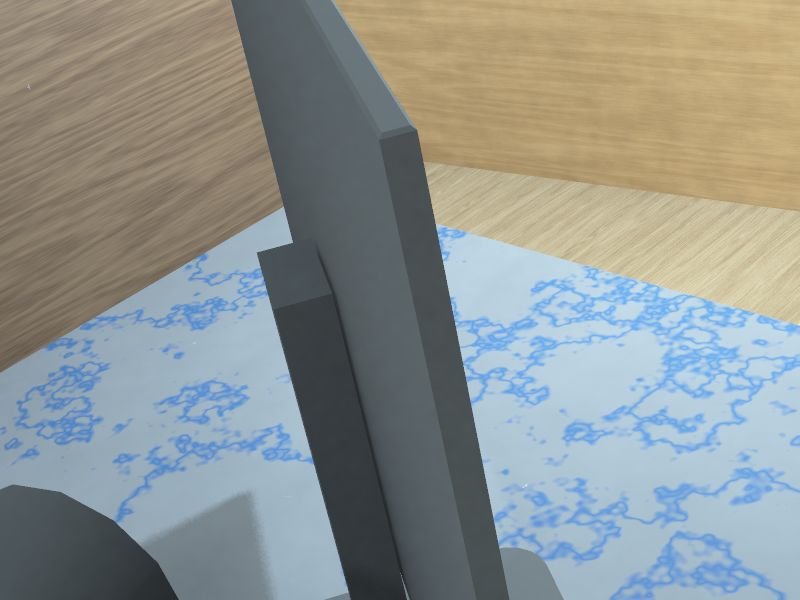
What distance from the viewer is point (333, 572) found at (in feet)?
2.816

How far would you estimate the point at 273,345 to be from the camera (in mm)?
1107

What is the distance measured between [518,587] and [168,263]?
557 mm

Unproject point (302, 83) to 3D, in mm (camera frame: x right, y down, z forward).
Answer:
(-31, -68, 443)

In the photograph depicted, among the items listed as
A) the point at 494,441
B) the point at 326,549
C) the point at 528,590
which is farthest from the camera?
the point at 494,441

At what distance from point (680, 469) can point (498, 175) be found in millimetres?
2201

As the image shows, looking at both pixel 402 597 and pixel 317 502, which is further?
pixel 317 502

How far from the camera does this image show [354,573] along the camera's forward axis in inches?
25.45

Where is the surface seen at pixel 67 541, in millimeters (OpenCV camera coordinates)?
(-121, 88, 509)

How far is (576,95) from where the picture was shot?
9.308 feet

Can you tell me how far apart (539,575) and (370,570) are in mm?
188

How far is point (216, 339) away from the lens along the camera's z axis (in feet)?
3.713

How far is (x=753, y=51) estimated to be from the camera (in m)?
2.552

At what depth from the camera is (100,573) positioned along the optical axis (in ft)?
1.664

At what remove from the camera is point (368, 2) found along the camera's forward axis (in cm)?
303.8

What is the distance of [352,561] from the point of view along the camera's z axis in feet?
2.110

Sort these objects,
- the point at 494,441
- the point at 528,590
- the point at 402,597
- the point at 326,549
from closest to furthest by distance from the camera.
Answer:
the point at 402,597 < the point at 528,590 < the point at 326,549 < the point at 494,441

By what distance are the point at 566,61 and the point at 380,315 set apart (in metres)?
2.488

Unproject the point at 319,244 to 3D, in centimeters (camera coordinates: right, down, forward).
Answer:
(-3.4, -2.4, 59.9)

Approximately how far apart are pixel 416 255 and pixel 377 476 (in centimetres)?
36.7

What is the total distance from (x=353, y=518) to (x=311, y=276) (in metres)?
0.116

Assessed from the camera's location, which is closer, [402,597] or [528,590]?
[402,597]

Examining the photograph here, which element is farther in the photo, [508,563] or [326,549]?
[326,549]
